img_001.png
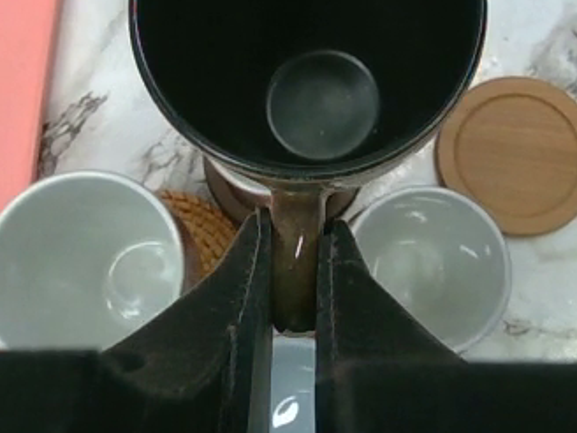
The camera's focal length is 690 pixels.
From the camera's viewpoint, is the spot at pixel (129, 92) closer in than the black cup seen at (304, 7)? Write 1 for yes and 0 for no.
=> 0
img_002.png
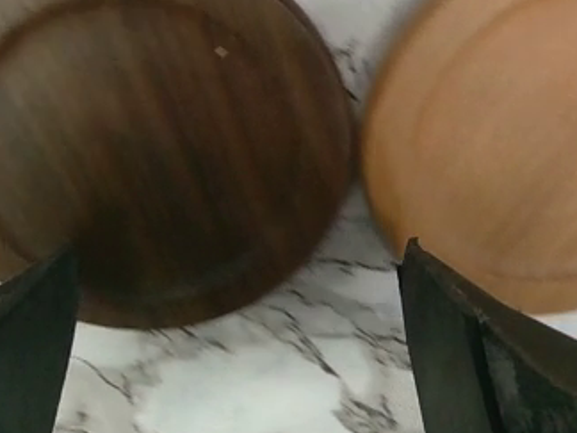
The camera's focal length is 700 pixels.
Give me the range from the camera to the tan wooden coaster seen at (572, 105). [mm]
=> In camera coordinates, the tan wooden coaster seen at (572, 105) has a depth of 146 mm.
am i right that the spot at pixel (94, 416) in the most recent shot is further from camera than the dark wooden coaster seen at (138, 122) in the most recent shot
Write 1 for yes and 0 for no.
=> 1
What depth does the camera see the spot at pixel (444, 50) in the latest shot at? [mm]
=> From the lens, the spot at pixel (444, 50) in the latest shot is about 138 mm away.
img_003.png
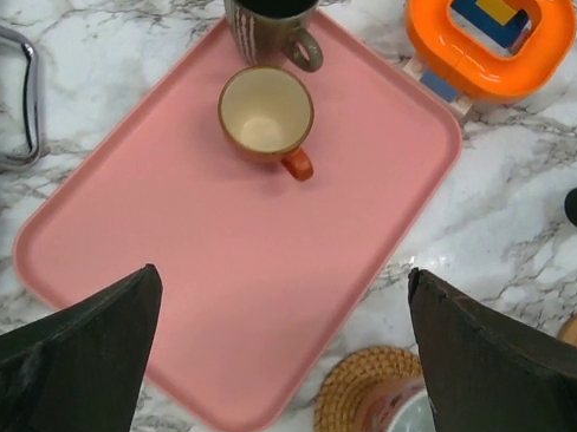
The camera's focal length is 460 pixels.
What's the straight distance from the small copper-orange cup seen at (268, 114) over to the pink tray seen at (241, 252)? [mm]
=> The real-world distance between the small copper-orange cup seen at (268, 114) and the pink tray seen at (241, 252) is approximately 103 mm.
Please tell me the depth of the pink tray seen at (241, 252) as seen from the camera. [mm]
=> The pink tray seen at (241, 252) sits 347 mm from the camera.
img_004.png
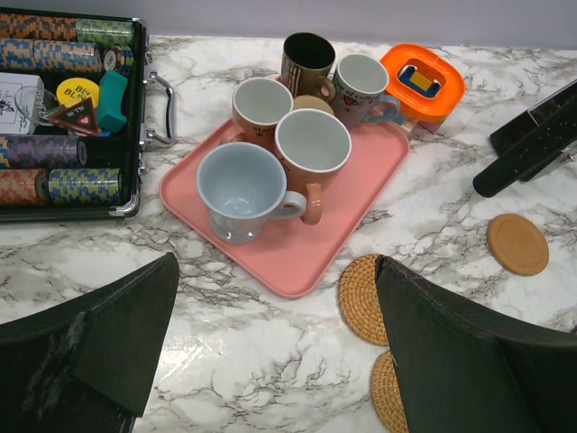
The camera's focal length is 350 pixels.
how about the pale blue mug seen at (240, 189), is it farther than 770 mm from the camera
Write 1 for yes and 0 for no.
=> 0
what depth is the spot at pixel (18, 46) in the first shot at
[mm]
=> The spot at pixel (18, 46) in the first shot lies at roughly 407 mm from the camera.
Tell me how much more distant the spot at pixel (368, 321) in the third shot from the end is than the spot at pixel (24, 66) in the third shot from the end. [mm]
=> The extra depth of the spot at pixel (368, 321) in the third shot from the end over the spot at pixel (24, 66) in the third shot from the end is 46 mm.
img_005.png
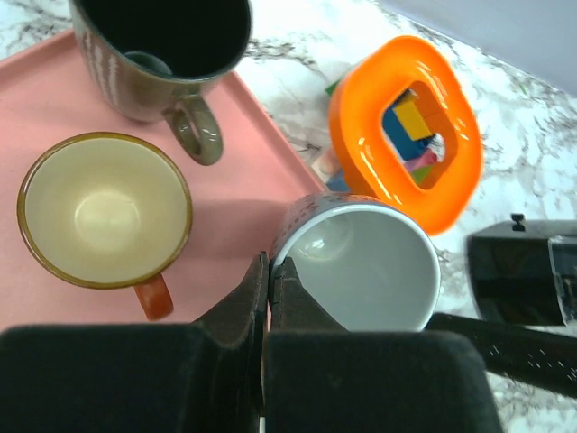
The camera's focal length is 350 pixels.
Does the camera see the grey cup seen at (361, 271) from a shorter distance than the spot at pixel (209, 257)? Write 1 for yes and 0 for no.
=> 1
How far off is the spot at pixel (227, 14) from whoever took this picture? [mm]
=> By my estimate, the spot at pixel (227, 14) is 153 mm from the camera.
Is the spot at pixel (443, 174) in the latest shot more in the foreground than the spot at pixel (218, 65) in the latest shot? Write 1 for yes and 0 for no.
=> 0
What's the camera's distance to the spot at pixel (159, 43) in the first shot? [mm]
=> The photo places the spot at pixel (159, 43) in the first shot at a depth of 135 mm.
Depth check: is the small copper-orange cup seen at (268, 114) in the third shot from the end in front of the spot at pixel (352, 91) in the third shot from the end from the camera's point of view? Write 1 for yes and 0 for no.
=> 1
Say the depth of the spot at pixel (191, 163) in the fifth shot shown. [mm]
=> The photo places the spot at pixel (191, 163) in the fifth shot shown at a depth of 217 mm.
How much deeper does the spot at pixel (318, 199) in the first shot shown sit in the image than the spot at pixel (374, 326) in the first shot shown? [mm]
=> Depth-wise, the spot at pixel (318, 199) in the first shot shown exceeds the spot at pixel (374, 326) in the first shot shown by 49 mm.
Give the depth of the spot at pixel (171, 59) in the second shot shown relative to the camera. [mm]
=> The distance from the camera to the spot at pixel (171, 59) in the second shot shown is 133 mm.
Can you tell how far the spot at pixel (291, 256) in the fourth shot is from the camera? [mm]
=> The spot at pixel (291, 256) in the fourth shot appears at a camera distance of 418 mm.
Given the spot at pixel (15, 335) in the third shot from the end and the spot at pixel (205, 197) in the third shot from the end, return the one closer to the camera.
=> Between the spot at pixel (15, 335) in the third shot from the end and the spot at pixel (205, 197) in the third shot from the end, the one more in the foreground is the spot at pixel (15, 335) in the third shot from the end.
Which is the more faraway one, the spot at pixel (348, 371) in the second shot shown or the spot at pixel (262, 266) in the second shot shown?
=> For the spot at pixel (348, 371) in the second shot shown versus the spot at pixel (262, 266) in the second shot shown, the deeper object is the spot at pixel (348, 371) in the second shot shown.
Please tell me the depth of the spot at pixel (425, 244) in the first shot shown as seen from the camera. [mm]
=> The spot at pixel (425, 244) in the first shot shown lies at roughly 308 mm from the camera.
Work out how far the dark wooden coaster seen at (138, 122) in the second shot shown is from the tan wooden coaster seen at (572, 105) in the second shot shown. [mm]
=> As the crow flies, the dark wooden coaster seen at (138, 122) in the second shot shown to the tan wooden coaster seen at (572, 105) in the second shot shown is 90 mm.
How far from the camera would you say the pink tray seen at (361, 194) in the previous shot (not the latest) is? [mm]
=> Seen from the camera, the pink tray seen at (361, 194) in the previous shot (not the latest) lies at a depth of 473 mm.
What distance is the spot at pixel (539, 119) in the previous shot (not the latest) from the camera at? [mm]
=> Seen from the camera, the spot at pixel (539, 119) in the previous shot (not the latest) lies at a depth of 492 mm.
